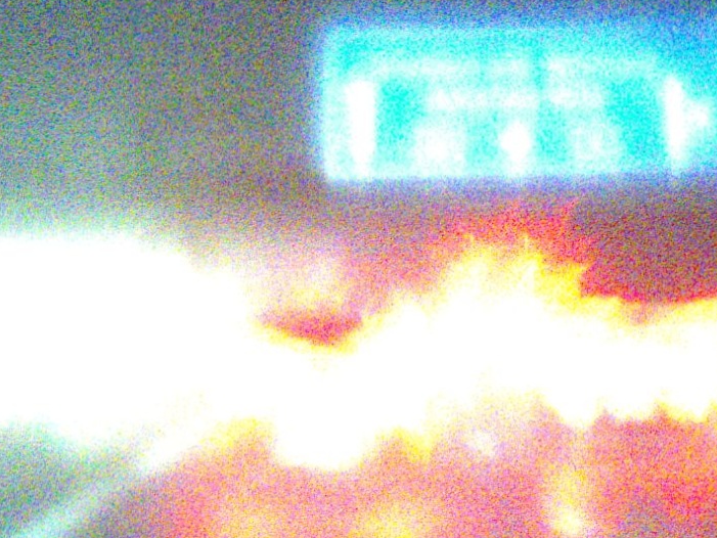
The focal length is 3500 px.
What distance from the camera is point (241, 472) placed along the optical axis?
1118 inches

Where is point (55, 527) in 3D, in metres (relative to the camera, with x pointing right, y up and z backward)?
(-2.17, -1.84, -25.13)

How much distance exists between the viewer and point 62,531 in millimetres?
24712

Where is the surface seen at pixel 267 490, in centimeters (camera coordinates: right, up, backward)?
(-74, -179, -2844)

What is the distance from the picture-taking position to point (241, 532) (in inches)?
1114

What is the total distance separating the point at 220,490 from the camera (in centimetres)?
2830

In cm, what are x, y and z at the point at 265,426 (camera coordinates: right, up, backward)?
(-75, -126, -2841)

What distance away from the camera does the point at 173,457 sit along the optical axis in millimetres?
28359

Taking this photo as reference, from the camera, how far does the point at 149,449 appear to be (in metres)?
28.3

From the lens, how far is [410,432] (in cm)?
2833

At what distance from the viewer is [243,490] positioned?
28.4 m

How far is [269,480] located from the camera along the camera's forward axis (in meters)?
28.4
